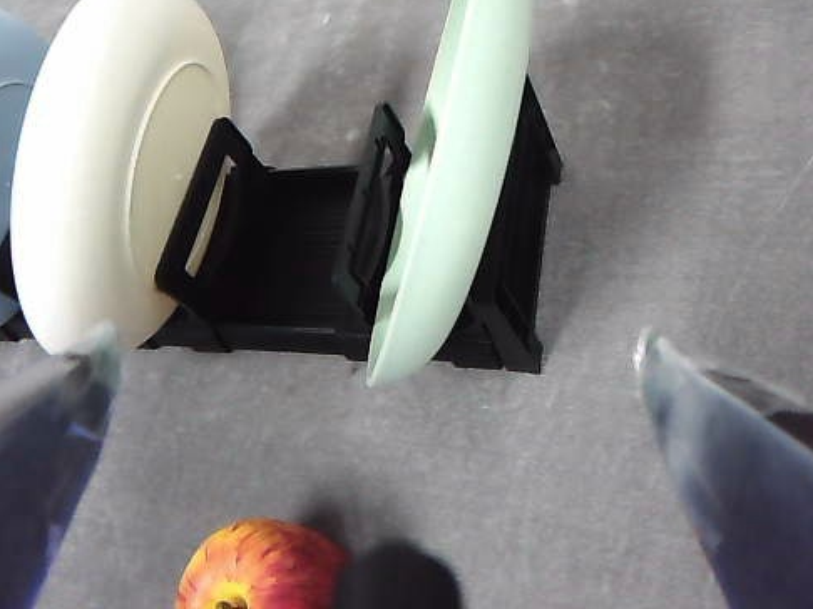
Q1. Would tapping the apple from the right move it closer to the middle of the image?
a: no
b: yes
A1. a: no

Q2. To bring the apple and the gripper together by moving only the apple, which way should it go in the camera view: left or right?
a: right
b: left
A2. a: right

